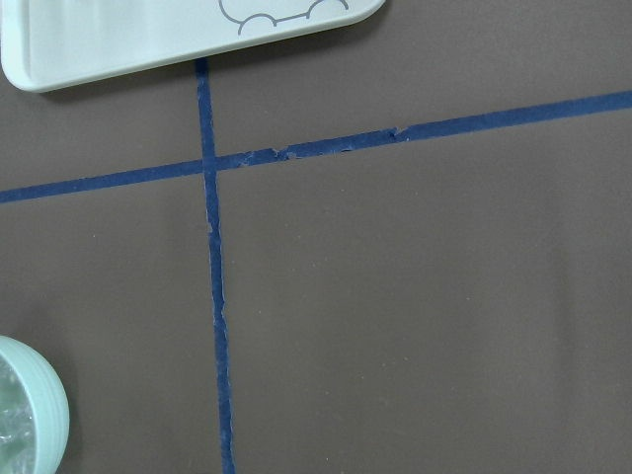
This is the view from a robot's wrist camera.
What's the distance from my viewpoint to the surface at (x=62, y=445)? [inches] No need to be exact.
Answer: Maybe 12 in.
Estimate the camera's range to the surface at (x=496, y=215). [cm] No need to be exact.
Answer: 27 cm, roughly.
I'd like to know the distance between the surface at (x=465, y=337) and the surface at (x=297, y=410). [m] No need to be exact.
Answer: 0.12 m
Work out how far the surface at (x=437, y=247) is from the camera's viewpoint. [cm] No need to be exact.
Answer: Its depth is about 28 cm.
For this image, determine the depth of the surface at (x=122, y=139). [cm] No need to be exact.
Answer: Somewhere near 34 cm.
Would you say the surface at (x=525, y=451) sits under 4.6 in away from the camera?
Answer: No
